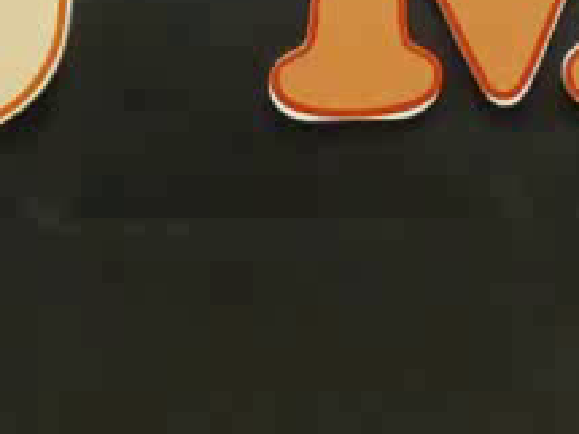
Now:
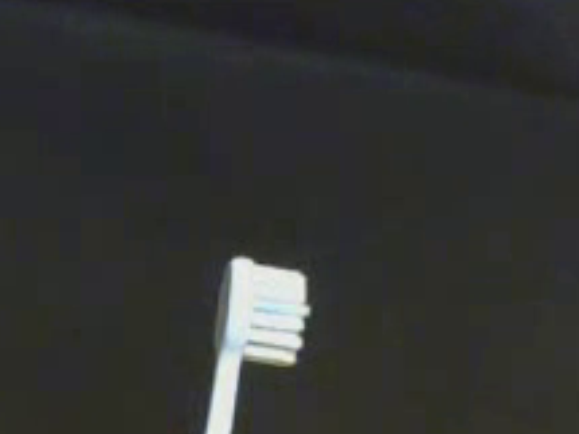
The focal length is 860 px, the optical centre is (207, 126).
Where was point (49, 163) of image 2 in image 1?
[162, 305]
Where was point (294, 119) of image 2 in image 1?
[304, 256]
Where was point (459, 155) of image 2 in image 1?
[413, 259]
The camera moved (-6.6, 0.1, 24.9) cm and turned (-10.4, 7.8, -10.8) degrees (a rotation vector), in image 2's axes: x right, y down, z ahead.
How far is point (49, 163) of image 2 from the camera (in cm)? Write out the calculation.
In image 1: (162, 305)
Lens distortion: too large to triangulate
Depth by eye ≈ 39.7 cm
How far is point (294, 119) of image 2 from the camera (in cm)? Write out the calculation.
In image 1: (304, 256)
Lens distortion: too large to triangulate
Depth by eye ≈ 39.4 cm
